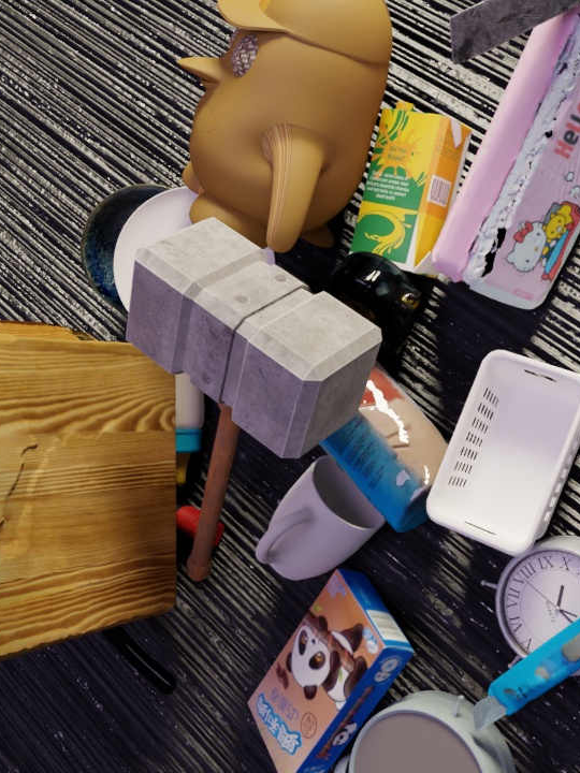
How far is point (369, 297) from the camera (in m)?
0.72
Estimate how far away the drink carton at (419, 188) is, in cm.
74.9
